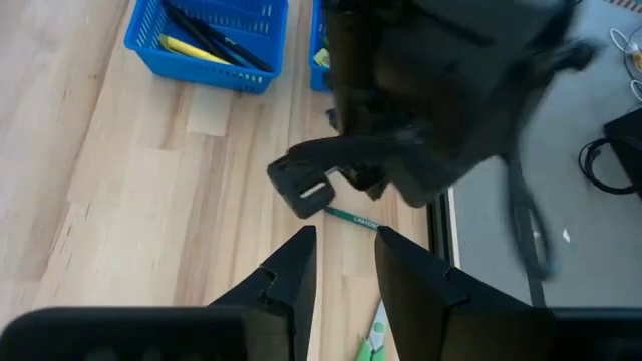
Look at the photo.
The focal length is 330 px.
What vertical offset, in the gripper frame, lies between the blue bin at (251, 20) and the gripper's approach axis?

Up 103 mm

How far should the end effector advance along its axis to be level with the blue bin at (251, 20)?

354 mm

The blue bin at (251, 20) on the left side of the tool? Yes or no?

Yes

